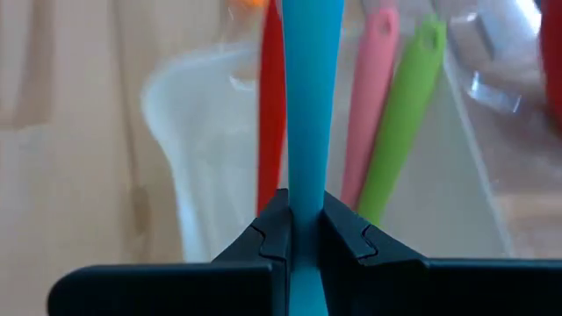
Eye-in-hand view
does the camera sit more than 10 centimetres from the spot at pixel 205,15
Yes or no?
yes
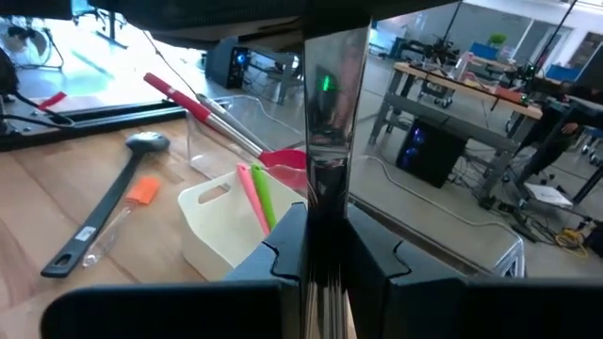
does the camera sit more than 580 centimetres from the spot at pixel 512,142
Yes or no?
no
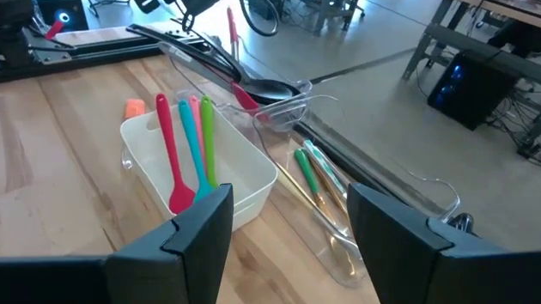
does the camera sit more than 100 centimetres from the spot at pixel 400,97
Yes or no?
yes
